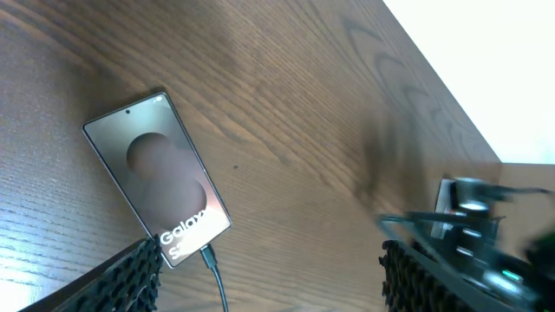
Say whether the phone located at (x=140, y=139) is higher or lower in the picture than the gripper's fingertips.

higher

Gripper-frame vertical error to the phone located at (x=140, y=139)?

down: 2.7 centimeters

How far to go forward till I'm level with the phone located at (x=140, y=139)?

around 16.8 centimeters

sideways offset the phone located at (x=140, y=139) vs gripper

left: 12.8 centimeters

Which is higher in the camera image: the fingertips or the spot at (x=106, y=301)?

the fingertips

